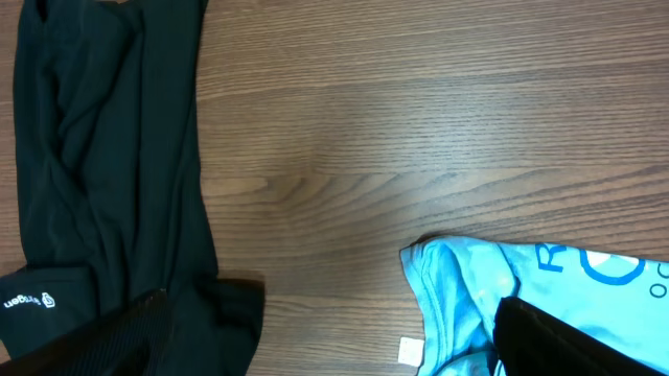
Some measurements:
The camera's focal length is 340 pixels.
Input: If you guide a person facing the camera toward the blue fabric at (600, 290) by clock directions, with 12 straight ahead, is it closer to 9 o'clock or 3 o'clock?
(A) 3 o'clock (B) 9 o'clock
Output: (B)
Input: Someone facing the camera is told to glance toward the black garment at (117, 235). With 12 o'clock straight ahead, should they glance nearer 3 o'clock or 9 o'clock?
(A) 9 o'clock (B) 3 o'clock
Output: (B)
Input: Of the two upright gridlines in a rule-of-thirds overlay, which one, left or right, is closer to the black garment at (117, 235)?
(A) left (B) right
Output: (A)
